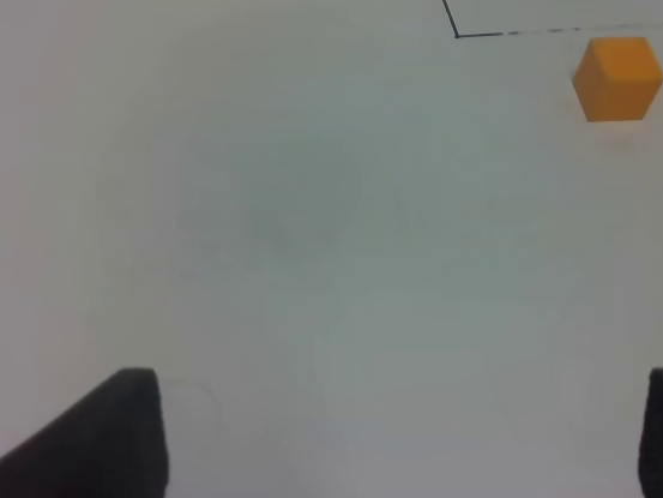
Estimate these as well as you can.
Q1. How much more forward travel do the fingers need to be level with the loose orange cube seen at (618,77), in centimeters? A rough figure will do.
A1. 36 cm

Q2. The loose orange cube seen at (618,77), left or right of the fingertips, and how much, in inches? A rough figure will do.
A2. right: 6 in

